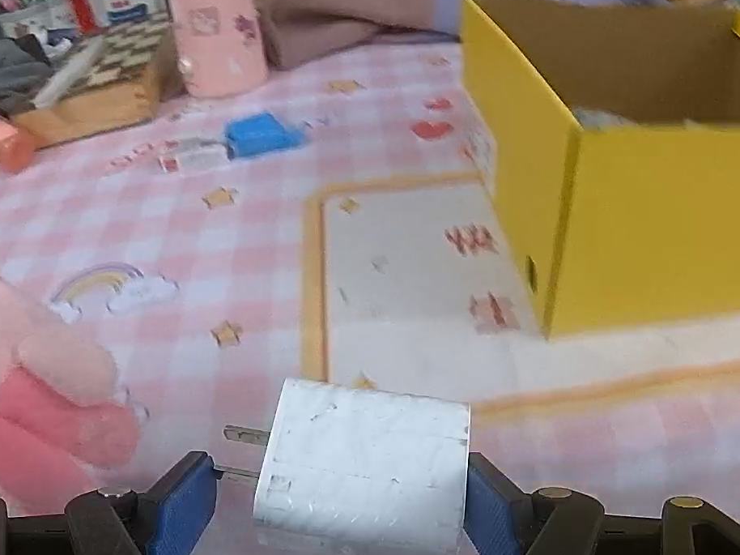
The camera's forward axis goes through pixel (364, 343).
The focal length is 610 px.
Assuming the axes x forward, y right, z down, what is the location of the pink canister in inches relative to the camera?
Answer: (19.7, -4.3, -11.3)
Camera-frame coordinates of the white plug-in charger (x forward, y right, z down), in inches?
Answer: (5.0, 0.3, 1.3)
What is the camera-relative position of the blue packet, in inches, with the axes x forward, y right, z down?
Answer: (17.8, -2.1, -5.6)
